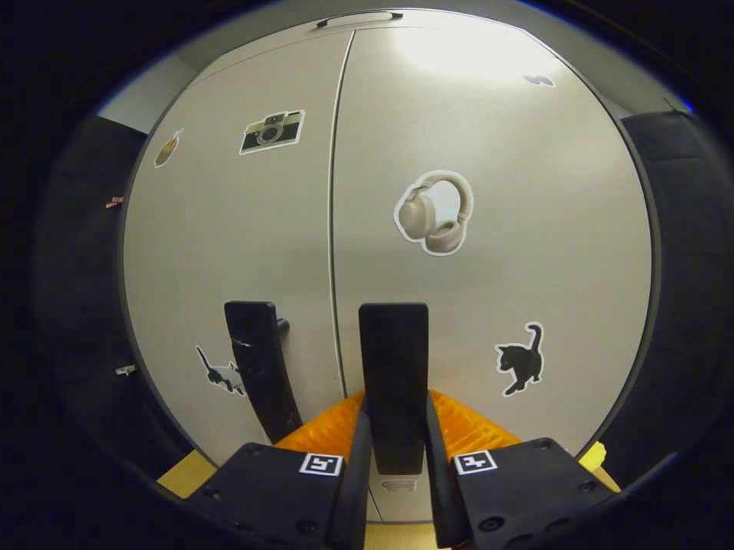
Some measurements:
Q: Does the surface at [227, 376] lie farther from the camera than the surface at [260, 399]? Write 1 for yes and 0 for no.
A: 1
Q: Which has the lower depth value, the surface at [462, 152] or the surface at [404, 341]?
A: the surface at [404, 341]
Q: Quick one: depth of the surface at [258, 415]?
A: roughly 4.5 inches
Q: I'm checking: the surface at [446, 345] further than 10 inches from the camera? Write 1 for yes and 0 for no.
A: 0
